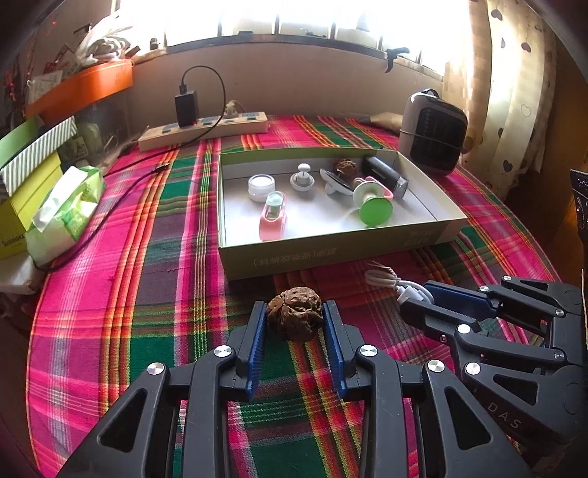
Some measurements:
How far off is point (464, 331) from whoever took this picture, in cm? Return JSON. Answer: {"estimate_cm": 8.5}
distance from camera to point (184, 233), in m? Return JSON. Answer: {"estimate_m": 0.192}
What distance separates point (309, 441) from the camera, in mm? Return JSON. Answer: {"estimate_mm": 92}
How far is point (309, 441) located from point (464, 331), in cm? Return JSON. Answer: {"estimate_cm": 10.1}
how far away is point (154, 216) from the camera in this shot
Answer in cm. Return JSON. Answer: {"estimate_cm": 20.5}
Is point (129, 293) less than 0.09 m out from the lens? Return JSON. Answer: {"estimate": false}
